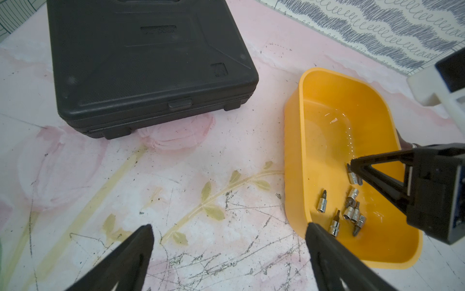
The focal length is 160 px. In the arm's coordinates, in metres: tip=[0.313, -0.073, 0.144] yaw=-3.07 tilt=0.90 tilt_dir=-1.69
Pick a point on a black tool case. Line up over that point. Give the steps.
Black tool case: at (152, 62)
Spot straight below the gripper: (207, 224)
Offset right in the picture ≈ -0.078 m
Offset up in the picture ≈ 0.164 m
Picture right, in the arm's axes = (cos(yaw), sin(yaw)) = (cos(-3.07), sin(-3.07)) = (-0.997, -0.072)
Picture up, in the arm's axes = (-sin(yaw), cos(yaw)) = (0.072, -0.997)
Move = offset right × picture right + offset up × picture up = -0.078 × (-0.997, -0.072) + 0.164 × (0.072, -0.997) = (0.090, -0.158) m
Target = tip + move = (0.313, -0.073) + (0.090, -0.158) = (0.403, -0.231) m
Distance to move = √(0.090² + (-0.158)²) = 0.182 m
Lined up before the move (within 0.02 m)? 0.182 ≥ 0.02, so no
